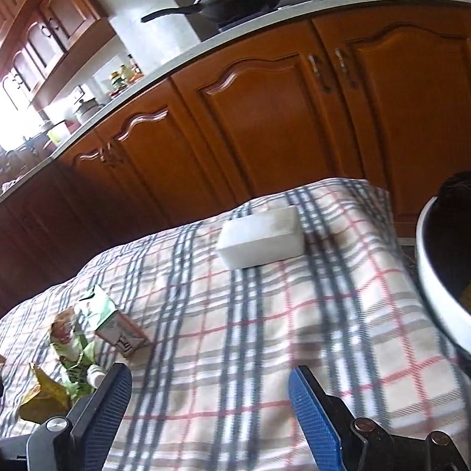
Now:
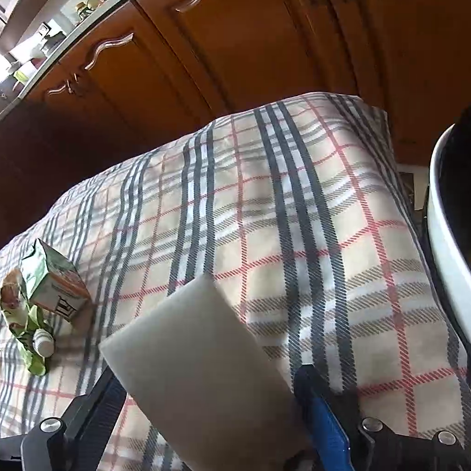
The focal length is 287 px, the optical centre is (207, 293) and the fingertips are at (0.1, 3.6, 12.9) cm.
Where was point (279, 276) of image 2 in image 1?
[314, 312]
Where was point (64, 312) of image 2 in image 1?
[122, 348]
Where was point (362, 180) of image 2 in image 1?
[371, 244]
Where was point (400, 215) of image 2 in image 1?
[399, 266]
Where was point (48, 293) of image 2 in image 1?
[113, 328]
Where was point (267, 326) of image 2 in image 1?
[307, 345]
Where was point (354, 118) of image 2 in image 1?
[363, 199]
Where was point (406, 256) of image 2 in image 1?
[404, 289]
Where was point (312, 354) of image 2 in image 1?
[343, 361]
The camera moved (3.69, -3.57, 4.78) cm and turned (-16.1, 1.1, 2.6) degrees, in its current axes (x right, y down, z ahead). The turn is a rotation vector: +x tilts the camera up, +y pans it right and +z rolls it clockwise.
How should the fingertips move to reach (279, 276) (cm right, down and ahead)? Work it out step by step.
In image 1: (314, 312)
Lens distortion: small
Without the rotation = (314, 312) rotated by (16.1, -1.1, -2.6) degrees = (309, 226)
Parallax in y = 226 − 276 = -50 px
Pixels from centre = 226 − 293 = -67 px
Depth = (focal length × move down − pixels from centre × move ahead) ÷ parallax = (287 × (-3.57) − (-67) × 4.78) ÷ (-50) = (-1024.59 − (-320.26)) ÷ (-50) = -704.33 ÷ (-50) = 14.1 cm
Right of the camera = (x − centre x) × depth ÷ focal length = (279 − 207) × 14.1 ÷ 287 = 3.5 cm
Down from the camera = (y − centre y) × depth ÷ focal length = (276 − 293) × 14.1 ÷ 287 = -0.8 cm
From the fingertips = (right, down, depth) − fingertips = (3.5, -0.8, 14.1) − (0.1, 3.6, 12.9) = (3.4, -4.4, 1.2) cm
If I closed now, would that point be between the fingertips? no
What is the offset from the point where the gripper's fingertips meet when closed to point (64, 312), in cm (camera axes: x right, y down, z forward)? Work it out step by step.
In image 1: (122, 348)
Lens distortion: too large to triangulate
Estimated depth ≈ 22.6 cm
Right of the camera ≈ -12.4 cm
Down from the camera ≈ 1.6 cm
From the fingertips = (right, down, depth) − fingertips = (-12.4, 1.6, 22.6) − (0.1, 3.6, 12.9) = (-12.5, -2.0, 9.7) cm
If I closed now, would that point be between the fingertips? no
